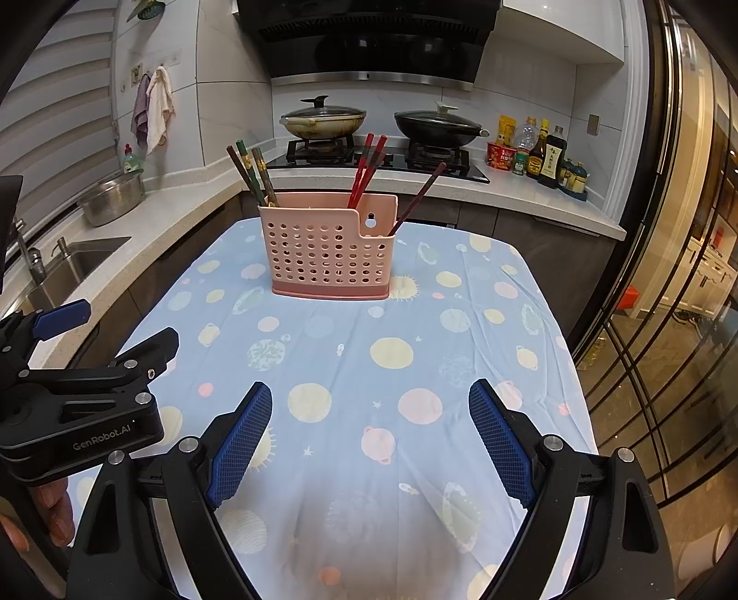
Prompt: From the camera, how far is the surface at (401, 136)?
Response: The camera is 1144 millimetres from the surface at (401, 136).

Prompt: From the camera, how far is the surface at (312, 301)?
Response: The camera is 428 millimetres from the surface at (312, 301).

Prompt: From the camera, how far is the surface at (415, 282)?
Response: The camera is 473 millimetres from the surface at (415, 282).

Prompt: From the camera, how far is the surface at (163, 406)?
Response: The camera is 269 millimetres from the surface at (163, 406).

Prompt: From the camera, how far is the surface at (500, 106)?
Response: The camera is 963 millimetres from the surface at (500, 106).

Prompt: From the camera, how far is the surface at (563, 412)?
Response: The camera is 290 millimetres from the surface at (563, 412).

